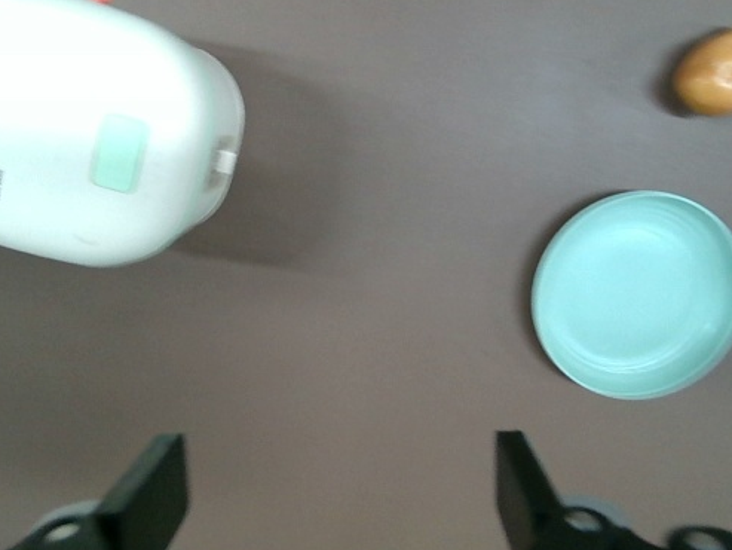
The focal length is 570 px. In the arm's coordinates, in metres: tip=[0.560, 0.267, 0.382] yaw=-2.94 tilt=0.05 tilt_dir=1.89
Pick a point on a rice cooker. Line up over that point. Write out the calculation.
Rice cooker: pixel (57, 121)
Where the gripper would land: (371, 217)
Offset right in the image ~ -0.177 m
Offset up in the image ~ 0.089 m
Image right, in the arm's axes = (cos(yaw), sin(yaw)) = (cos(-2.94), sin(-2.94)) = (-0.980, -0.200)
Image up, in the arm's axes = (-sin(yaw), cos(yaw)) = (0.200, -0.980)
Move = offset right * image right + offset up * image up = -0.177 * (-0.980, -0.200) + 0.089 * (0.200, -0.980) = (0.191, -0.052) m
New position = tip + move = (0.560, 0.267) + (0.191, -0.052) = (0.751, 0.215) m
Length of the move = sqrt(0.191**2 + (-0.052)**2) = 0.198 m
Lined up before moving (within 0.02 m)? 0.198 >= 0.02, so no
